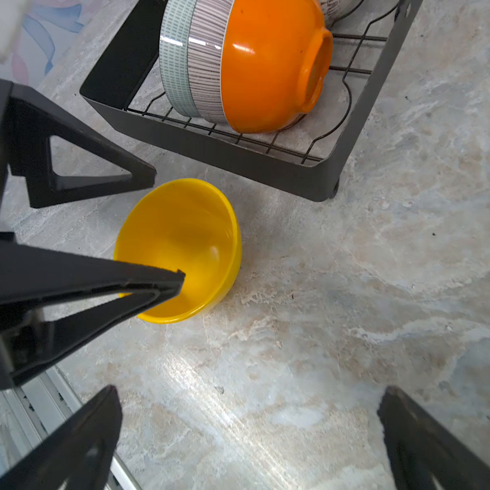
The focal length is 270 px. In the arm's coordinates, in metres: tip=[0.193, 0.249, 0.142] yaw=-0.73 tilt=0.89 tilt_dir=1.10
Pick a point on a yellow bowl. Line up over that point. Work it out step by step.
Yellow bowl: at (179, 232)
Where the gripper would land: (307, 382)
Offset right in the picture ~ -0.114 m
Offset up in the picture ~ 0.124 m
Picture right, in the arm's axes = (cos(yaw), sin(yaw)) = (cos(-0.73), sin(-0.73)) = (0.745, -0.667)
Picture up, in the arm's axes = (-sin(yaw), cos(yaw)) = (0.667, 0.745)
Move = offset right * picture right + offset up * picture up = -0.114 * (0.745, -0.667) + 0.124 * (0.667, 0.745) = (-0.002, 0.168) m
New position = tip + move = (0.193, 0.249) + (-0.002, 0.168) = (0.191, 0.417) m
Distance to move = sqrt((-0.002)**2 + 0.168**2) = 0.168 m
Lined up before moving (within 0.02 m)? 0.168 >= 0.02, so no
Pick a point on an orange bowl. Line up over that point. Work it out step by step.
Orange bowl: at (277, 48)
Where the gripper would land: (307, 382)
Offset right in the picture ~ 0.007 m (measured in the arm's xy plane; from this camera angle, the point appears left of the landing spot)
Offset up in the picture ~ 0.210 m
Picture right, in the arm's axes = (cos(yaw), sin(yaw)) = (cos(-0.73), sin(-0.73)) = (0.745, -0.667)
Picture up, in the arm's axes = (-sin(yaw), cos(yaw)) = (0.667, 0.745)
Move = offset right * picture right + offset up * picture up = 0.007 * (0.745, -0.667) + 0.210 * (0.667, 0.745) = (0.145, 0.152) m
New position = tip + move = (0.193, 0.249) + (0.145, 0.152) = (0.338, 0.401) m
Distance to move = sqrt(0.145**2 + 0.152**2) = 0.210 m
Lined up before moving (within 0.02 m)? 0.210 >= 0.02, so no
